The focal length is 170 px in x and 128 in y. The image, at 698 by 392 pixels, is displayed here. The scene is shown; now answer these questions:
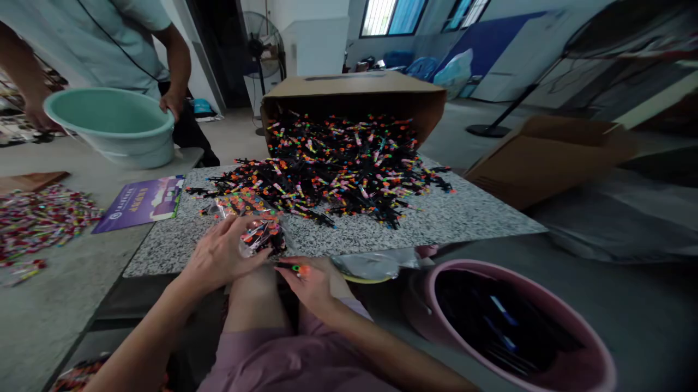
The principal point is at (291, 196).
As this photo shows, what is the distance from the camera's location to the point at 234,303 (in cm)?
43.8

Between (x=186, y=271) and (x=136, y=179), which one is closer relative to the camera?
(x=186, y=271)

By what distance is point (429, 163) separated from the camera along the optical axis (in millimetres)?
732

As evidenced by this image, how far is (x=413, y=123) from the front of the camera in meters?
0.59

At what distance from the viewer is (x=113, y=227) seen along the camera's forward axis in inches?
21.45

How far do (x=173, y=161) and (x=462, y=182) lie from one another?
4.259 feet

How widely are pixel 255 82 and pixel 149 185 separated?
6.236ft

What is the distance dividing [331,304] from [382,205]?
0.38 meters

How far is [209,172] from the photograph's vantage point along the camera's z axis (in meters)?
0.78

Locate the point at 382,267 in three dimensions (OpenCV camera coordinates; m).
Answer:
(0.316, 0.327, 0.590)

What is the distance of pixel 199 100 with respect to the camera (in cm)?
268.0

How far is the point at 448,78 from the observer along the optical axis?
9.664 feet

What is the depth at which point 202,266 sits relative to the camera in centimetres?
21.1

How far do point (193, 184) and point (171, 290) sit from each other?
23.74 inches

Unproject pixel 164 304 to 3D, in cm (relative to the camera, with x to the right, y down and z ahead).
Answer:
(-14.6, 16.7, 19.7)

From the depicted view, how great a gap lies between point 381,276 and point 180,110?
1.12m

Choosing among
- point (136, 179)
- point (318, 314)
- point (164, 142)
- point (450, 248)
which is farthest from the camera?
point (450, 248)

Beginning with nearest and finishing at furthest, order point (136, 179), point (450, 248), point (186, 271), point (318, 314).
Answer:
point (186, 271) < point (318, 314) < point (136, 179) < point (450, 248)

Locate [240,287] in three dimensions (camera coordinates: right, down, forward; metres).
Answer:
(-0.138, 0.332, 0.466)

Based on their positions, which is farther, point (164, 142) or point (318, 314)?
point (164, 142)

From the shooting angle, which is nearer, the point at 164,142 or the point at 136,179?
the point at 164,142

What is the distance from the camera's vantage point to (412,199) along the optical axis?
1.888 feet

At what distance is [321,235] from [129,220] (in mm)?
625
